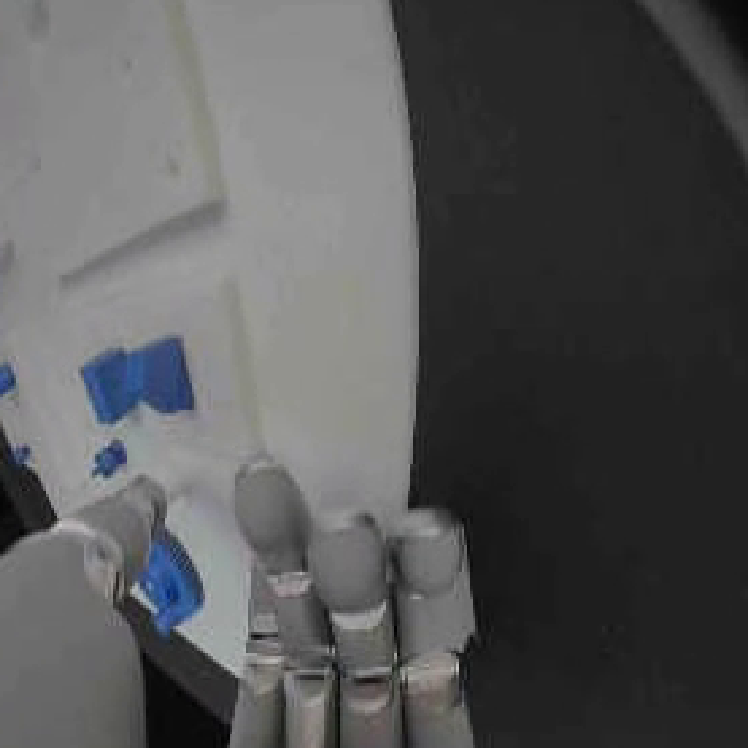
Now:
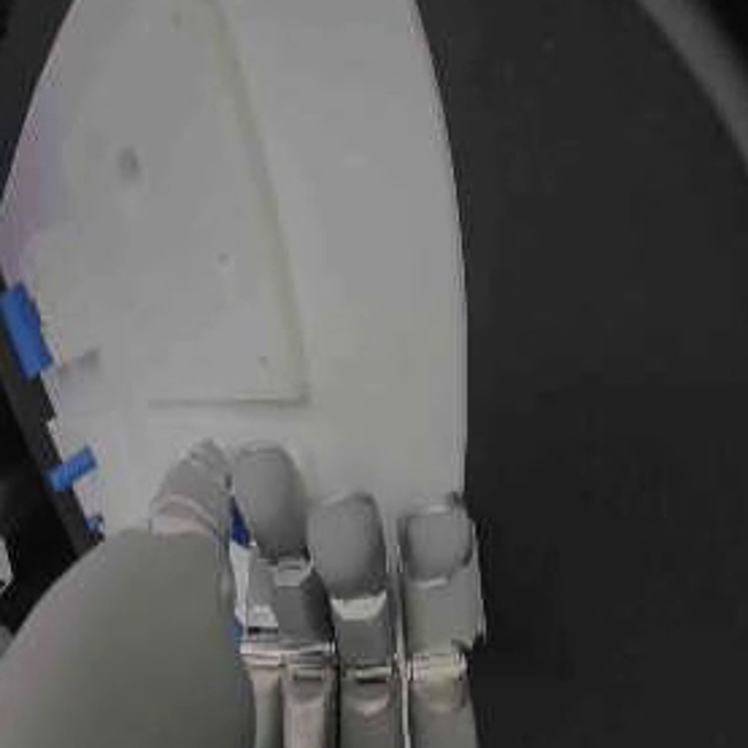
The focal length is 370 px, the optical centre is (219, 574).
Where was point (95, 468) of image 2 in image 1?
[15, 386]
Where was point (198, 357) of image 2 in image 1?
[106, 200]
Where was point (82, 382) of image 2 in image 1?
[0, 294]
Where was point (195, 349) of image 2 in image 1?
[104, 192]
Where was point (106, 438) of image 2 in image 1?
[24, 346]
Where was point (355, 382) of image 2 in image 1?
[281, 178]
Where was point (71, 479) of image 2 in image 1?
out of view
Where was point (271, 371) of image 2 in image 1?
[183, 183]
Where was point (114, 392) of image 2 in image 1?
[30, 287]
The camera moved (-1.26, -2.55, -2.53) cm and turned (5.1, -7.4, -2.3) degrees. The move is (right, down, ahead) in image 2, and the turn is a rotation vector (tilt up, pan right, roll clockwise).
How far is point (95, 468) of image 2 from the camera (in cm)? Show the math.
Match in image 1: (15, 386)
Lens distortion: too large to triangulate
Estimated depth ≈ 28.3 cm
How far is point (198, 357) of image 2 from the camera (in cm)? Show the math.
Match in image 1: (106, 200)
Lens distortion: too large to triangulate
Estimated depth ≈ 13.5 cm
